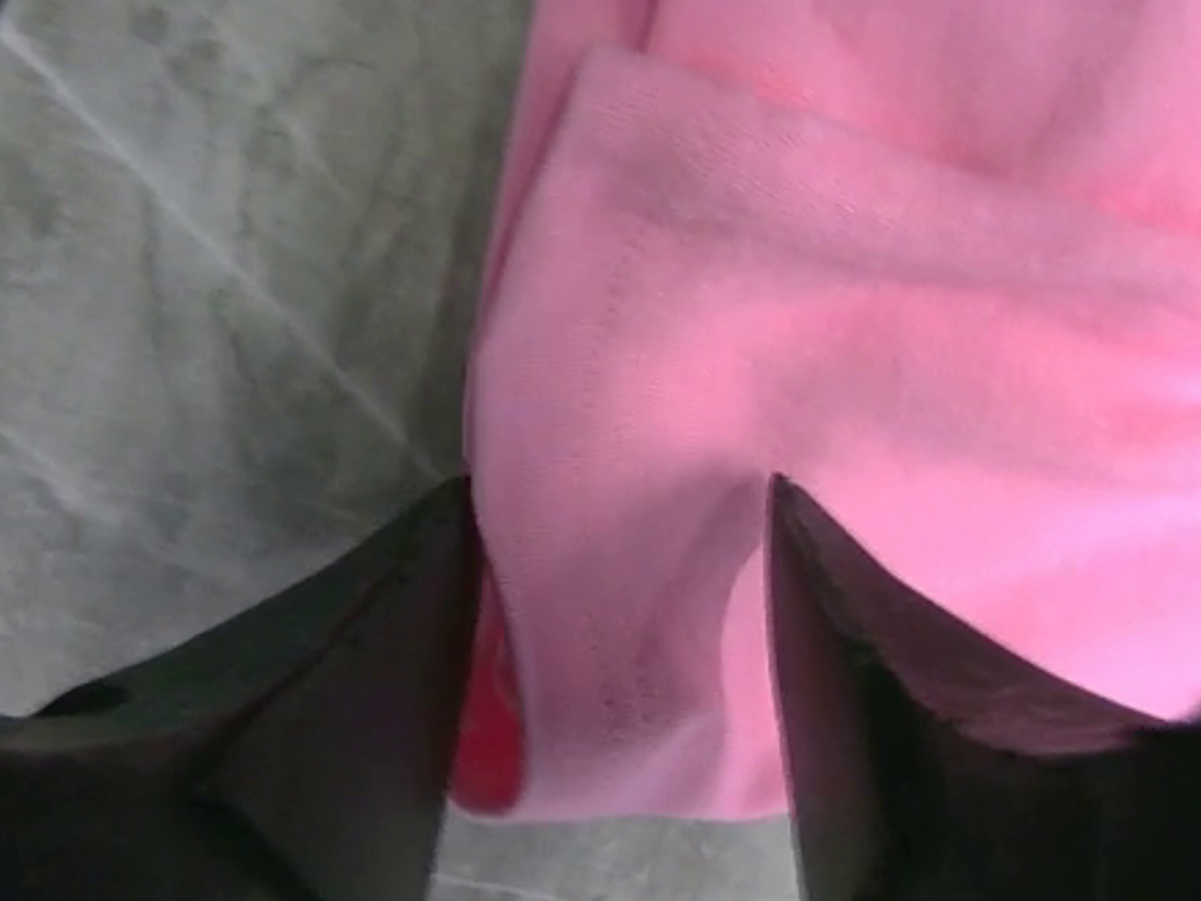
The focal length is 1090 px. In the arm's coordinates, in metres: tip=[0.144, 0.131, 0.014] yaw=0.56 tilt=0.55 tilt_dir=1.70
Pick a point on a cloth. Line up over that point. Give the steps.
Cloth: pixel (1012, 155)
Where the gripper would land: (618, 506)
Gap right in the image ≈ 0.054 m
Gap up in the image ≈ 0.045 m
Image right, in the arm's axes = (cos(yaw), sin(yaw)) = (cos(0.56), sin(0.56)) = (0.847, 0.531)
Image up, in the arm's axes = (-sin(yaw), cos(yaw)) = (-0.531, 0.847)
Move = gap right * image right + gap up * image up = 0.054 * (0.847, 0.531) + 0.045 * (-0.531, 0.847) = (0.022, 0.067) m
Target = tip + move = (0.144, 0.131) + (0.022, 0.067) = (0.166, 0.198) m
Distance to move = sqrt(0.022^2 + 0.067^2) = 0.071 m
Lined up already (within 0.02 m)? 0.071 >= 0.02, so no
